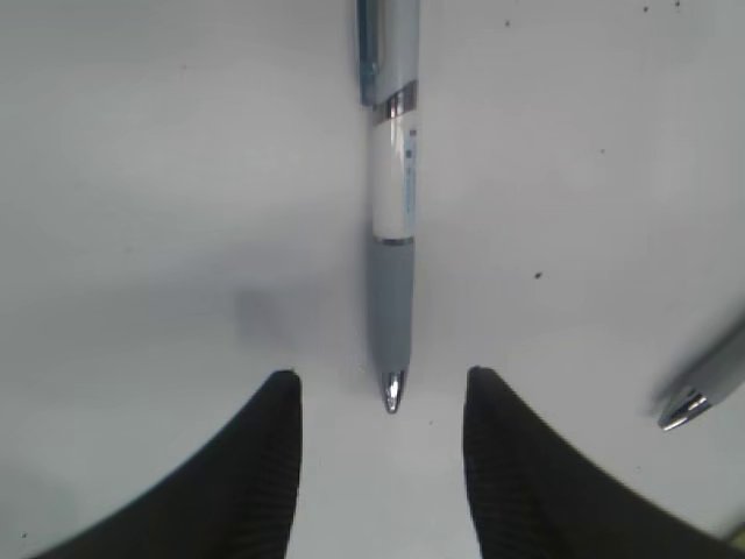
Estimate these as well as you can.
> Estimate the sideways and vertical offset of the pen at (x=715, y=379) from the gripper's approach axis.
right 4.0 in, then down 1.0 in
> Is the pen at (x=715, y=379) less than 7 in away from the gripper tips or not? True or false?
true
